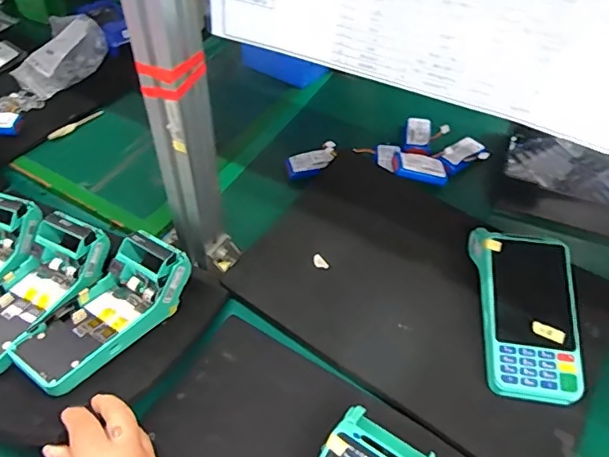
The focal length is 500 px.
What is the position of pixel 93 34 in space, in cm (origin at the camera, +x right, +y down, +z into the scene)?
(-34.8, -31.9, 77.8)

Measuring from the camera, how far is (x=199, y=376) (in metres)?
0.484

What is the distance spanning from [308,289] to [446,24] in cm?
32.8

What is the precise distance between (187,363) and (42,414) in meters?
0.138

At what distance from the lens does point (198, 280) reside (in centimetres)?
53.6

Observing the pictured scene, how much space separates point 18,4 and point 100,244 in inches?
30.62

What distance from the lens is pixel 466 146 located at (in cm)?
68.8

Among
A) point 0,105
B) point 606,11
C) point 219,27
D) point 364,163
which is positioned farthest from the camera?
point 0,105

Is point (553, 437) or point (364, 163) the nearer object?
point (553, 437)

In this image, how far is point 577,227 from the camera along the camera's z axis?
0.625 m

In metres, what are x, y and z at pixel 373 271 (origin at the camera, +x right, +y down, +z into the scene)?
(0.073, 0.046, 0.563)

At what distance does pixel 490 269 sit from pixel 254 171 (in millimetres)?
326

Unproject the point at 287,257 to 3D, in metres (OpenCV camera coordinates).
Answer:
(-0.020, 0.032, 0.557)

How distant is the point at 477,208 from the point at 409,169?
0.099 metres

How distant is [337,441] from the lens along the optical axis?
40.0 cm

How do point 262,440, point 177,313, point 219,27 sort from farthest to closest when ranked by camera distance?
point 177,313
point 262,440
point 219,27

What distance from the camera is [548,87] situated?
0.285 m

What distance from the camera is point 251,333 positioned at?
0.505 m

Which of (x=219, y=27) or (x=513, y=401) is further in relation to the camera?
(x=513, y=401)

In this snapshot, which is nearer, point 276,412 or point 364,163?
point 276,412

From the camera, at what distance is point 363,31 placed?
313mm

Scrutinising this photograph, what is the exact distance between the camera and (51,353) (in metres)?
0.450

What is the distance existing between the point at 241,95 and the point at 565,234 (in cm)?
56.7
